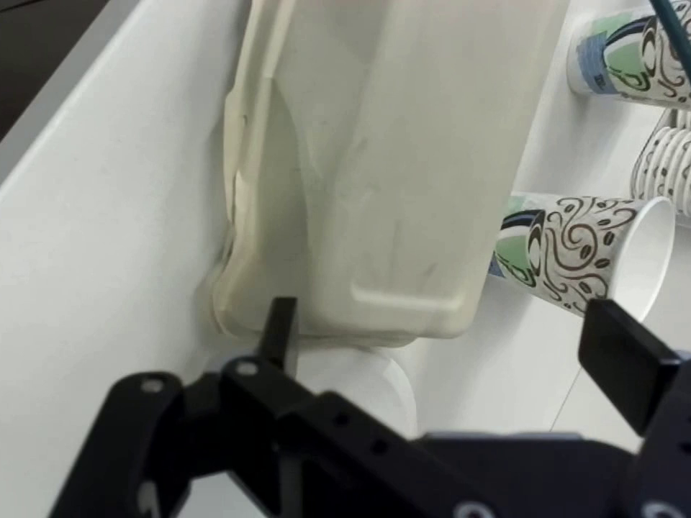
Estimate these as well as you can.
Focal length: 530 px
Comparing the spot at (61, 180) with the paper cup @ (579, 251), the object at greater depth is the paper cup @ (579, 251).
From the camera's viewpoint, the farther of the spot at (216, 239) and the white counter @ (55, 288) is the spot at (216, 239).
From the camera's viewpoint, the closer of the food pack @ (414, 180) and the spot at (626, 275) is the food pack @ (414, 180).
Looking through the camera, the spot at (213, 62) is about 219 millimetres away.
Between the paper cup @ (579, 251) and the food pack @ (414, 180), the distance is 148 millimetres.
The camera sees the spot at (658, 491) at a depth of 73 millimetres.
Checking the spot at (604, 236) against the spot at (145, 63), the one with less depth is the spot at (145, 63).
